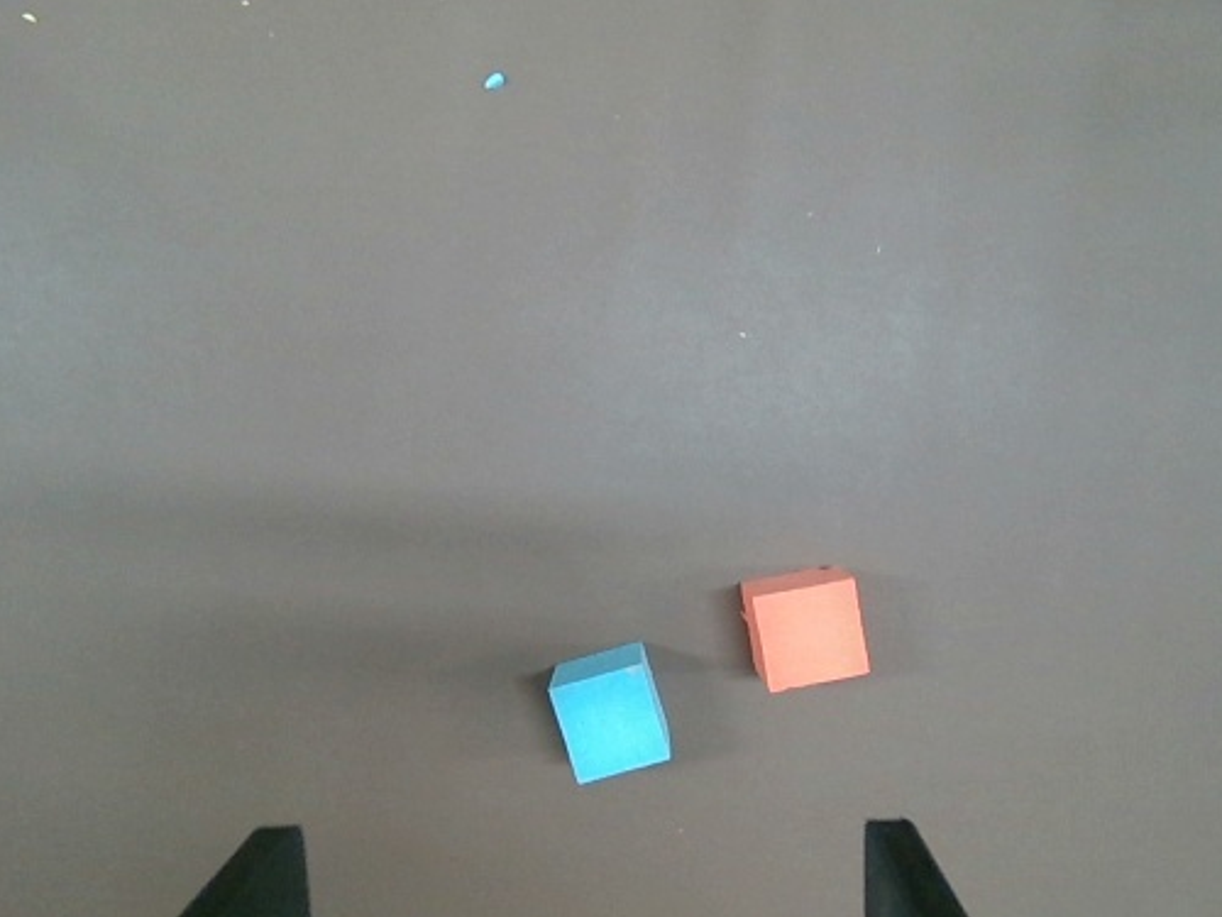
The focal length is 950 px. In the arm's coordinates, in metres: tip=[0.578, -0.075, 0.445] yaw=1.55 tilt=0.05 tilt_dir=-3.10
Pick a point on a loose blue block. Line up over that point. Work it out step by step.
Loose blue block: pixel (614, 715)
Going straight down, the gripper lands at: (630, 540)
Offset right in the picture ~ -0.010 m
Offset up in the picture ~ -0.098 m
Picture right, in the arm's axes = (cos(yaw), sin(yaw)) = (cos(1.55), sin(1.55)) = (0.021, 1.000)
Picture up, in the arm's axes = (-sin(yaw), cos(yaw)) = (-1.000, 0.021)
Move = offset right * picture right + offset up * picture up = -0.010 * (0.021, 1.000) + (-0.098) * (-1.000, 0.021) = (0.098, -0.012) m
Goal = tip + move = (0.578, -0.075) + (0.098, -0.012) = (0.676, -0.087) m
Length of the move = sqrt(0.098**2 + (-0.012)**2) = 0.099 m
Lined up already (within 0.02 m)? 0.099 >= 0.02, so no
